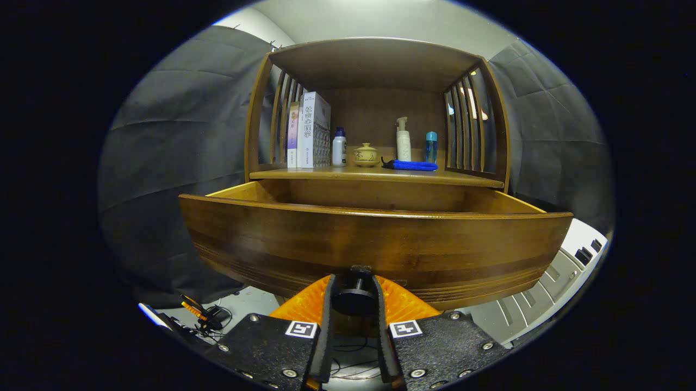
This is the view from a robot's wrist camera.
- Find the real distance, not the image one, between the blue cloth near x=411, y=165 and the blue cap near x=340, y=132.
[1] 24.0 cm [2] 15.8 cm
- 1
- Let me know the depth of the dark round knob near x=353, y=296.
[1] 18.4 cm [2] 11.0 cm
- 2
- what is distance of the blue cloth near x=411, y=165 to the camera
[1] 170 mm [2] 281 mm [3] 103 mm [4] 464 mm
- 4
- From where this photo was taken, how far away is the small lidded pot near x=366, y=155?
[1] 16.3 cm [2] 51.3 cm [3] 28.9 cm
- 2
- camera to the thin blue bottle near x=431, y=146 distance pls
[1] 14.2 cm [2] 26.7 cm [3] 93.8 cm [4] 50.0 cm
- 4
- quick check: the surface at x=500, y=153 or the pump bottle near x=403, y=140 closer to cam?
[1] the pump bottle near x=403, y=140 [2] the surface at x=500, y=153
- 2
